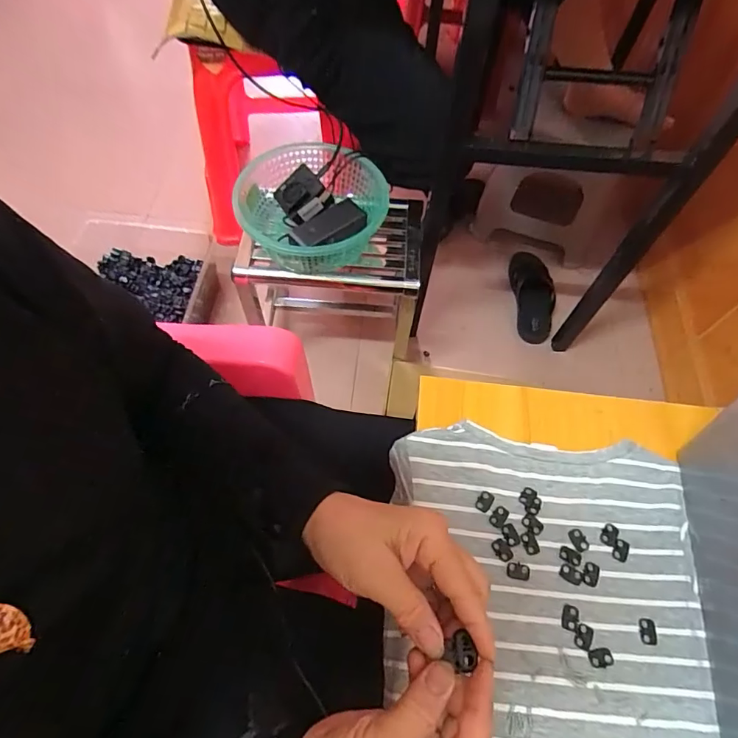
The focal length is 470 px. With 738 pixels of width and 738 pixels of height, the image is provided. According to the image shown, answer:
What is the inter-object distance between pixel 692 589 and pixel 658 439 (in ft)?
0.436

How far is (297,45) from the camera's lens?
32.04 inches

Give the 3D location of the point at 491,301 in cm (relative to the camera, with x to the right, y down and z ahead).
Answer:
(30.4, -16.7, 115.5)

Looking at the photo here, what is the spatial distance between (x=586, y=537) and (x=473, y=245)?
927mm

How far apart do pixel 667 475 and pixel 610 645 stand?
160mm

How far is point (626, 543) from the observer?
0.399m

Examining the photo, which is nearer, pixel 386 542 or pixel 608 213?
pixel 386 542

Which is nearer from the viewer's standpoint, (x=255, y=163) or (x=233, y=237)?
(x=255, y=163)

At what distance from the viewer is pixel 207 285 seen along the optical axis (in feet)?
3.684

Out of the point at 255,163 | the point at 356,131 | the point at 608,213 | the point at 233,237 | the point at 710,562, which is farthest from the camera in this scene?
the point at 233,237

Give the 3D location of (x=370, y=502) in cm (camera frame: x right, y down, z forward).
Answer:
(0.1, 8.7, 30.2)

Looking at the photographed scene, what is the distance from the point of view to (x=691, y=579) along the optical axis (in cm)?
38.7

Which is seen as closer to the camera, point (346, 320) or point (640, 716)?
point (640, 716)

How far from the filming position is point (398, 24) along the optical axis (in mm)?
797

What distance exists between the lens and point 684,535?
404 mm

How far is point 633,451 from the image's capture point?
0.437 meters

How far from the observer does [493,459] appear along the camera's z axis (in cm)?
43.1

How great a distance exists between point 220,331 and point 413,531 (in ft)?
1.013

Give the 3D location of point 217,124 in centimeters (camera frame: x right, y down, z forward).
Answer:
(-31.7, -51.2, 97.4)

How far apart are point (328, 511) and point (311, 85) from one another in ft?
2.671

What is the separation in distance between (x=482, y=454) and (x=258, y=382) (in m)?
0.244

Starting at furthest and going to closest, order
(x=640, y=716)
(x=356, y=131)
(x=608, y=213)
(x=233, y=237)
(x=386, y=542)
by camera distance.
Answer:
1. (x=233, y=237)
2. (x=608, y=213)
3. (x=356, y=131)
4. (x=640, y=716)
5. (x=386, y=542)

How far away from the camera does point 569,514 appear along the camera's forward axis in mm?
409
